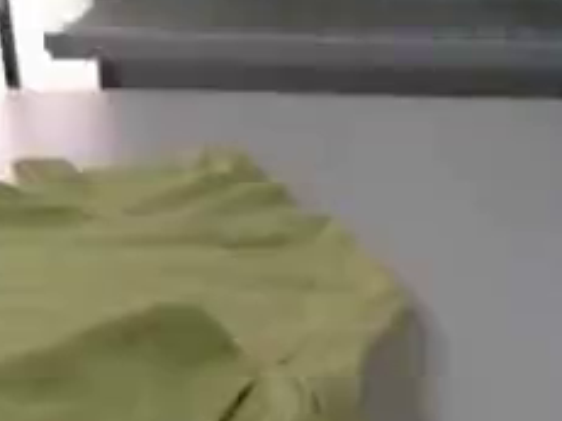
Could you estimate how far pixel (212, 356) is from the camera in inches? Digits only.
12.5

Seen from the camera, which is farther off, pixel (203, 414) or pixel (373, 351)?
pixel (373, 351)

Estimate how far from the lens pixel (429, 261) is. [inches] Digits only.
16.7

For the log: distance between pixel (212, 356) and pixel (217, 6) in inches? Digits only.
47.1

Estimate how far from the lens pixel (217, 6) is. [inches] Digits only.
56.7

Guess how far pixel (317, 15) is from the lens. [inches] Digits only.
53.8

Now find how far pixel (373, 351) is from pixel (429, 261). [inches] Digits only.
3.8

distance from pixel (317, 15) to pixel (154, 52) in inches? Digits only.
11.3

